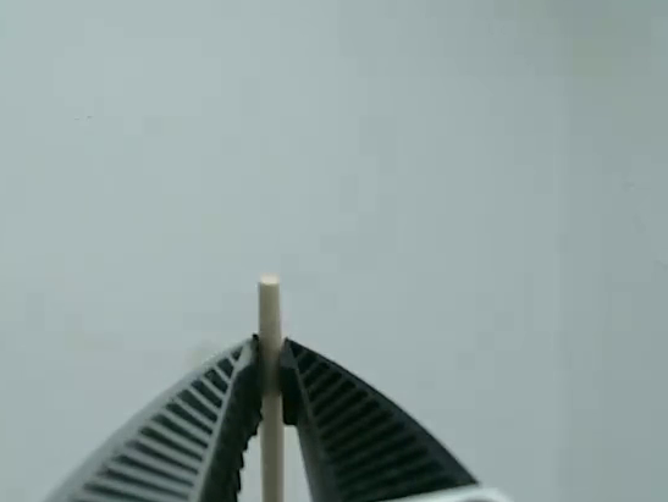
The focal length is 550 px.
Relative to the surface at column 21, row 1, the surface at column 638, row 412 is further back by 5 in.
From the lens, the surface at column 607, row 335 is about 20 in away.
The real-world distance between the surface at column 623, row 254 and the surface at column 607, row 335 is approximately 3 in.
